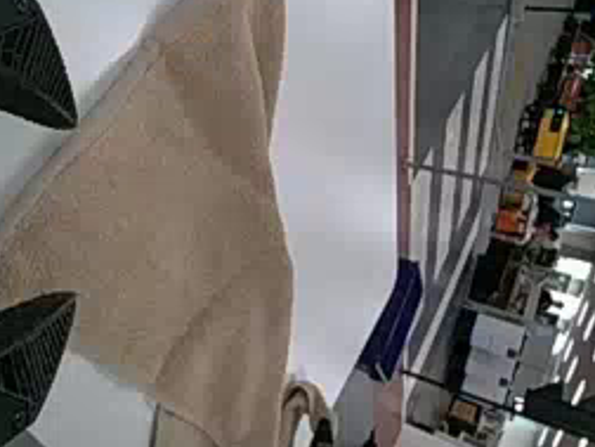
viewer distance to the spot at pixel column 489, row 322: 8.7 m
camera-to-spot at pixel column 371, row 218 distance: 0.8 m
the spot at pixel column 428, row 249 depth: 5.3 m
